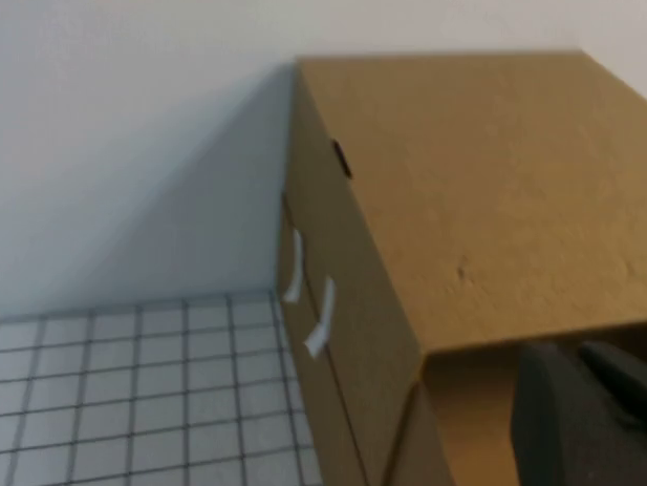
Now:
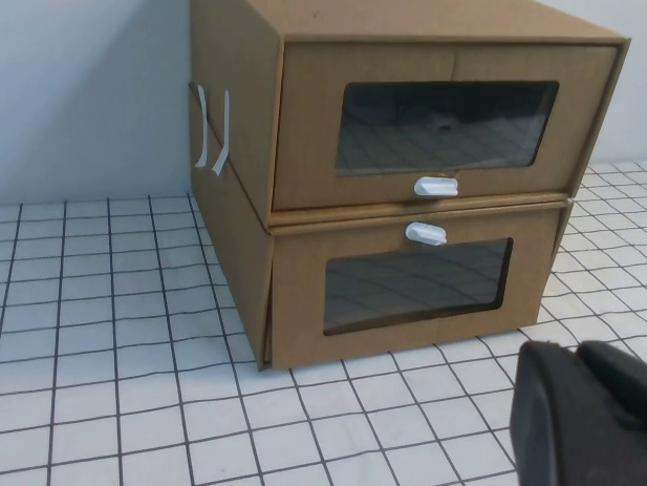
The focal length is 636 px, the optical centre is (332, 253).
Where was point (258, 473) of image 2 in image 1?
out of view
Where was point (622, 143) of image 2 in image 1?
out of view
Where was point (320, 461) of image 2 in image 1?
out of view
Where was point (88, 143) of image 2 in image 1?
[164, 248]
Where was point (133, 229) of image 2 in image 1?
[211, 353]
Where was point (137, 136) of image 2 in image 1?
[217, 239]
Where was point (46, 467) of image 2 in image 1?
out of view
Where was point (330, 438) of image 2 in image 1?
out of view
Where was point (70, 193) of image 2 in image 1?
[144, 295]
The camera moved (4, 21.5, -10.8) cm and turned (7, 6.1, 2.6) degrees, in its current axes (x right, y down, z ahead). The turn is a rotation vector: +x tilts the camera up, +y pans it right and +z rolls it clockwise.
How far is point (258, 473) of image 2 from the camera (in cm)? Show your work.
Same point in image 1: out of view, so can't triangulate
Depth ≈ 46.5 cm
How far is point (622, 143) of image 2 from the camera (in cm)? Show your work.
Same point in image 1: out of view, so can't triangulate
Depth ≈ 103.7 cm
